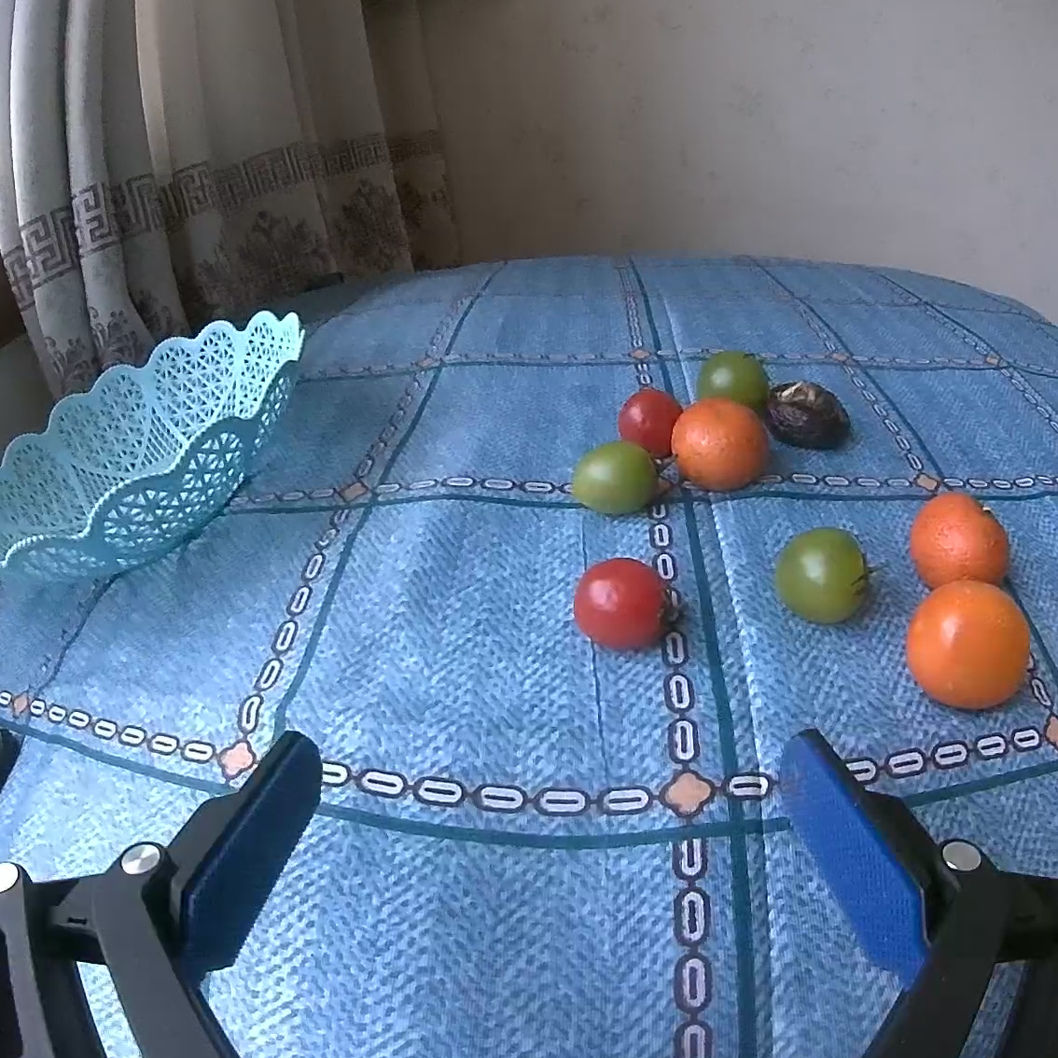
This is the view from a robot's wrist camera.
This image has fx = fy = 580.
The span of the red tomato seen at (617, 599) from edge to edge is 2.6 centimetres.
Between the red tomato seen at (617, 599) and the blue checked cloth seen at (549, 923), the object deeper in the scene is the red tomato.
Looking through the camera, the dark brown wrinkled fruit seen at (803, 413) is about 22.7 centimetres away.
